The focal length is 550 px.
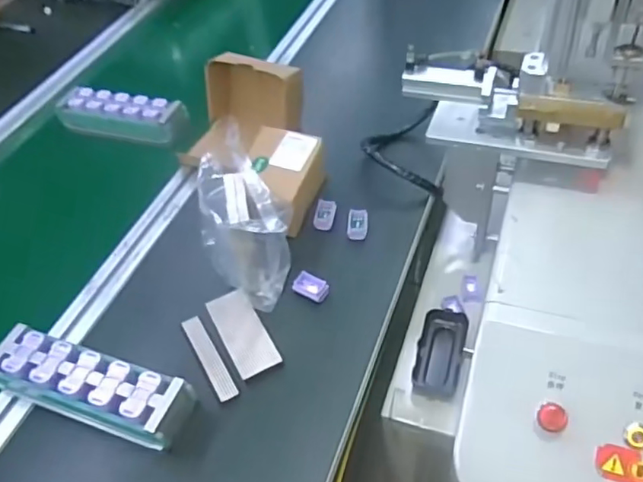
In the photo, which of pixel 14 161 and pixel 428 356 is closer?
pixel 428 356

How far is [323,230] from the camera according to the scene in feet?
2.164

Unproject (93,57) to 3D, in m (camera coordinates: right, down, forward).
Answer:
(-0.405, -0.324, 1.009)

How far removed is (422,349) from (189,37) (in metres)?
0.905

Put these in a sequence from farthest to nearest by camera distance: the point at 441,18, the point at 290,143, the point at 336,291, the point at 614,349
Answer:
the point at 441,18 → the point at 290,143 → the point at 336,291 → the point at 614,349

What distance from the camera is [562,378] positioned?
474mm

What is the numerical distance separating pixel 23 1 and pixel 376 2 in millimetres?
722

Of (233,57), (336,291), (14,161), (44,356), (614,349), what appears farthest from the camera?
(14,161)

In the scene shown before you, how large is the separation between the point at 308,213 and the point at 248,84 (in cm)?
24.1

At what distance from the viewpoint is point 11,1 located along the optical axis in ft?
3.851

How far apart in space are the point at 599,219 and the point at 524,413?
22.3cm

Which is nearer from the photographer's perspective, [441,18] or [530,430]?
[530,430]

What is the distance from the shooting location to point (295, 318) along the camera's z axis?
574 millimetres

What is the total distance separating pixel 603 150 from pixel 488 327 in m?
0.223

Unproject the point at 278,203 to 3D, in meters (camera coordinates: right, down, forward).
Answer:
(-0.040, -0.034, 0.525)

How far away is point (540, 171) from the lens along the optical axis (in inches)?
24.91

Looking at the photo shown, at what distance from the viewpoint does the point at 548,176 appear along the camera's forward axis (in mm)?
627

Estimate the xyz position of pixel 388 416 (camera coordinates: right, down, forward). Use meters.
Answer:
(0.076, 0.198, 0.606)

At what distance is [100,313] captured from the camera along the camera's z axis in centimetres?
60.9

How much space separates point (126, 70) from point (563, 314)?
0.917m

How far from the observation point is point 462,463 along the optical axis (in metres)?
0.490

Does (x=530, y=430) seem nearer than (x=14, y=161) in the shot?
Yes

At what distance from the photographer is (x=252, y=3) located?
1413 millimetres
